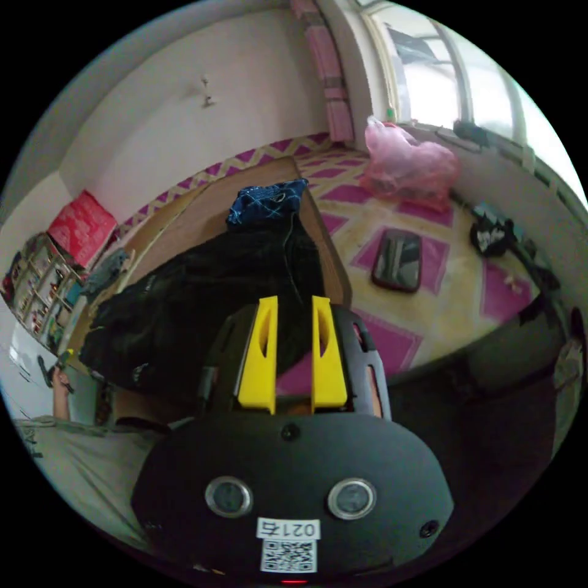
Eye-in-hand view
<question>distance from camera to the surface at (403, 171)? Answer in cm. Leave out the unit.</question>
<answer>48.1</answer>
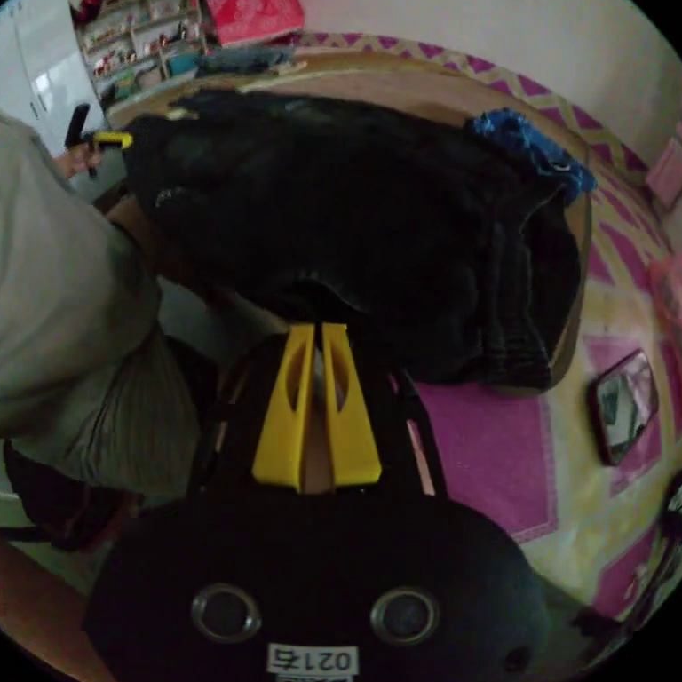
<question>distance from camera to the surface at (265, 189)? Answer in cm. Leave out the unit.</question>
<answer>26.1</answer>
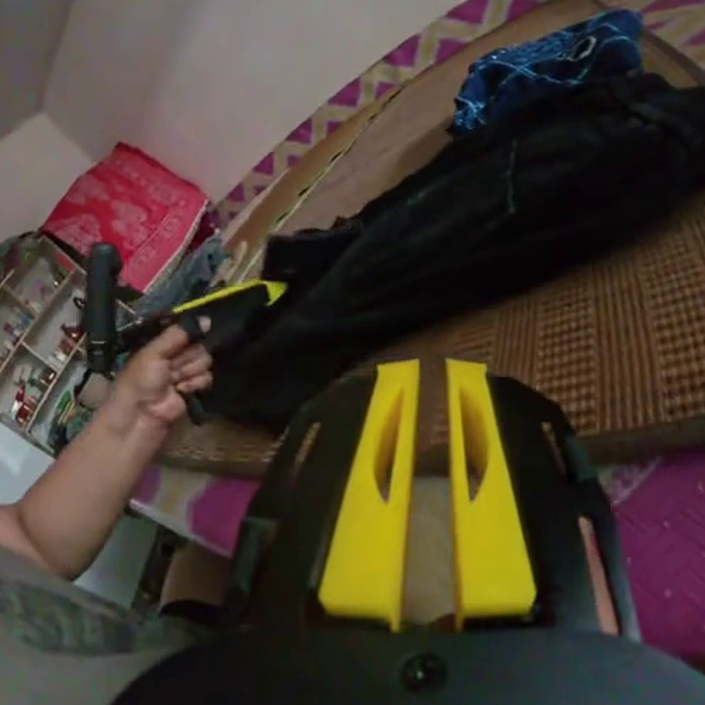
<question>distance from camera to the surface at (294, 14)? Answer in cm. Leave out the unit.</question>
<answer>175.4</answer>
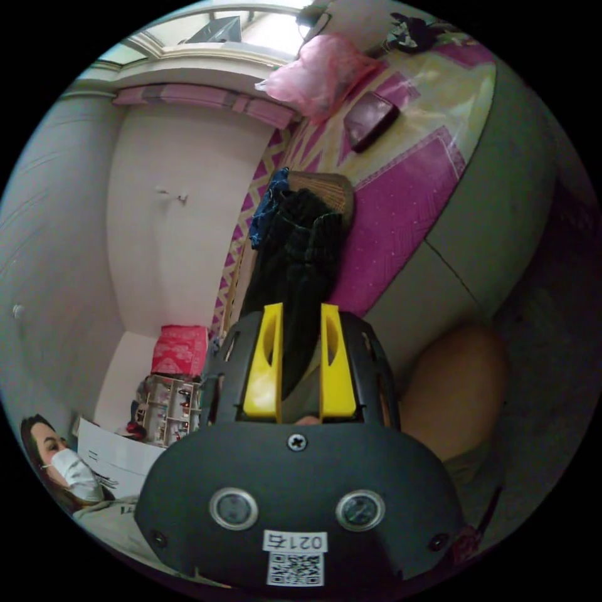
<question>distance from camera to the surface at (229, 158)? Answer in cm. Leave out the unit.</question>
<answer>153.8</answer>
